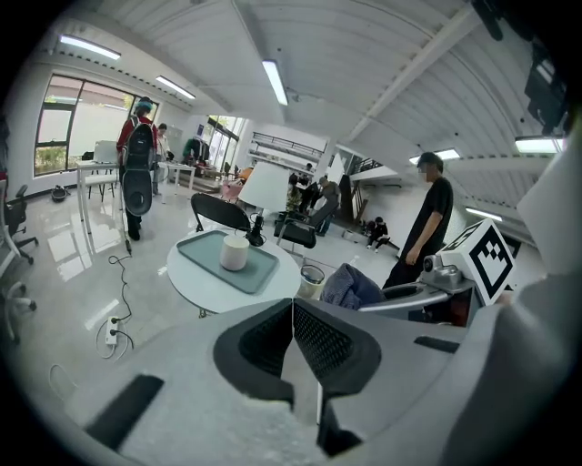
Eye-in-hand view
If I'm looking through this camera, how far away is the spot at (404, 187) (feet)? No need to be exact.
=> ~12 ft.
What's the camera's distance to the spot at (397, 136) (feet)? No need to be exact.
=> ~7 ft.
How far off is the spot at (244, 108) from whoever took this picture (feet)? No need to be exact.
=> ~10 ft.
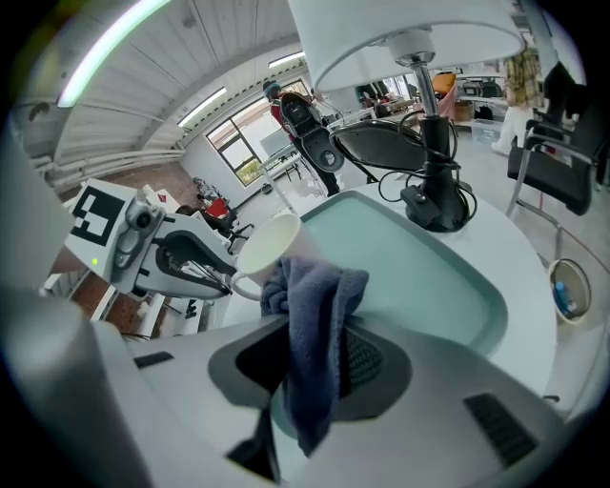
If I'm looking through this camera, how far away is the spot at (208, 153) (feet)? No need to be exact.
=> ~11 ft.
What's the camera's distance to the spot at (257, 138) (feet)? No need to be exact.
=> ~11 ft.
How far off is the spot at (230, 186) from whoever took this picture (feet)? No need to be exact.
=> ~13 ft.
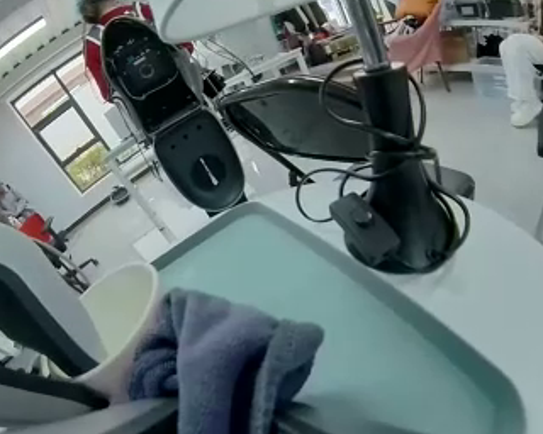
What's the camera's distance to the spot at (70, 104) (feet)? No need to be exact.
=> ~11 ft.
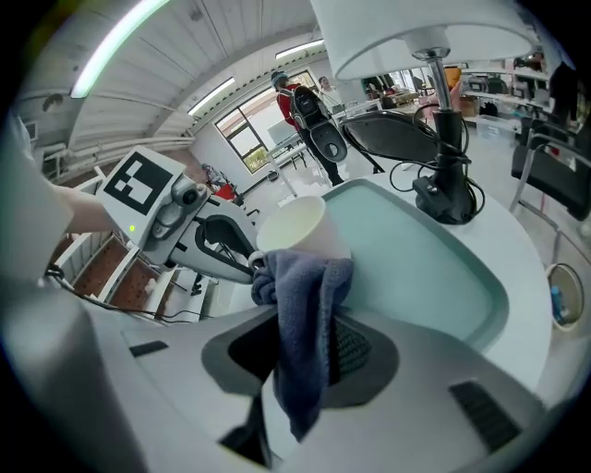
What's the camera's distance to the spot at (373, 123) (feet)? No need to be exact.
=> ~1 ft.
